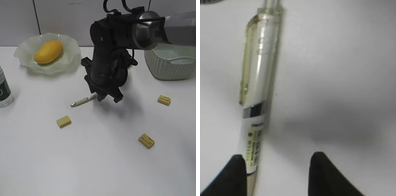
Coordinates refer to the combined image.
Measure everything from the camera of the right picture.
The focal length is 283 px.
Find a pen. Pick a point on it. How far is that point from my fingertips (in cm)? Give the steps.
Where the fingertips would meet: pixel (278, 173), depth ≈ 12.1 cm
Pen: pixel (258, 96), depth ≈ 13.1 cm
Forward = object depth - fingertip depth = 13.1 - 12.1 = 1.0 cm
Right of the fingertips ≈ -1.0 cm
Down from the fingertips ≈ -3.3 cm
Straight-line distance = √(forward² + right² + down²) = √(1.0² + (-1.0)² + (-3.3)²) = 3.6 cm
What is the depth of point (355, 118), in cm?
13.0
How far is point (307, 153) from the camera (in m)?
0.141
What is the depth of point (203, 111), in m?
0.147
